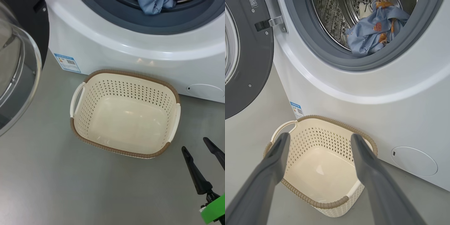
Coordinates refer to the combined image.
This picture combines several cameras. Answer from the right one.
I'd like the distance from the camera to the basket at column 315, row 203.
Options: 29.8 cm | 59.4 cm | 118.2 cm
29.8 cm
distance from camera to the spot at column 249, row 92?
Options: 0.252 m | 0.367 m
0.367 m
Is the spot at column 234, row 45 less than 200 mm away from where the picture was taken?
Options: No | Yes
No
